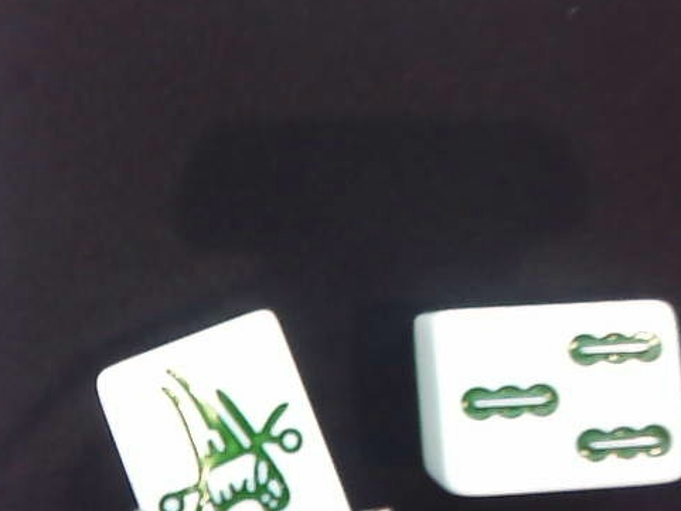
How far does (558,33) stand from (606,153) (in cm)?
2.9

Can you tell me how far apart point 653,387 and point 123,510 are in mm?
103

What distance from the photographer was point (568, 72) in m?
0.148

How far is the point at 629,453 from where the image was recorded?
4.54 inches

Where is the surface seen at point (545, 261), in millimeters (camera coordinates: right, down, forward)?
(44, 1, 141)

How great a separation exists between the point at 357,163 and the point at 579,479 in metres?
0.075

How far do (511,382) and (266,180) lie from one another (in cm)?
6.4

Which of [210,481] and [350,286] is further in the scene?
[350,286]

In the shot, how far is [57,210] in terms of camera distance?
0.132 m

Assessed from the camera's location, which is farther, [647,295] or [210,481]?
[647,295]

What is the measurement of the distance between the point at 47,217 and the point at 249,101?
0.049 m

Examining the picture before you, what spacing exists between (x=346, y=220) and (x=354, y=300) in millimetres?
17

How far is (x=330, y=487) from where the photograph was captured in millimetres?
109

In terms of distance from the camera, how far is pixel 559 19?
0.149m

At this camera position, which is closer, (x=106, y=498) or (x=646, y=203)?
(x=106, y=498)

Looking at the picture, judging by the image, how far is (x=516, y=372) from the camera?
11.5 cm

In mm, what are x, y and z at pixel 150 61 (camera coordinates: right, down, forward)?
(-40, -41, 138)

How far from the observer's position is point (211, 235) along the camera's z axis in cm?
13.4

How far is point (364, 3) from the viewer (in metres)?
0.145

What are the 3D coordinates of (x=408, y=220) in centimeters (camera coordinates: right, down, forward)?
(1.5, -0.8, 13.9)

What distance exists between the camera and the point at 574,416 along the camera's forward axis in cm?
11.5
